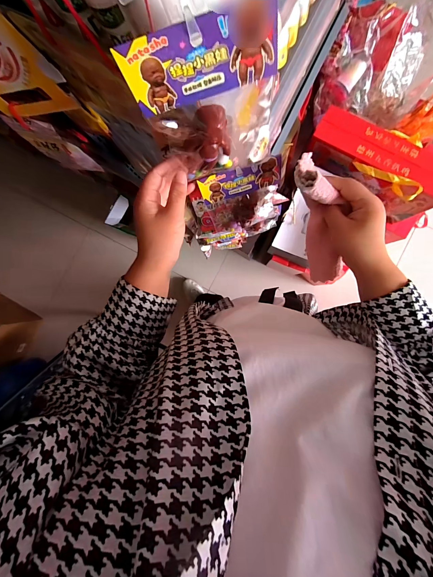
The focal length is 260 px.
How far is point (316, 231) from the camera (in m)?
0.354
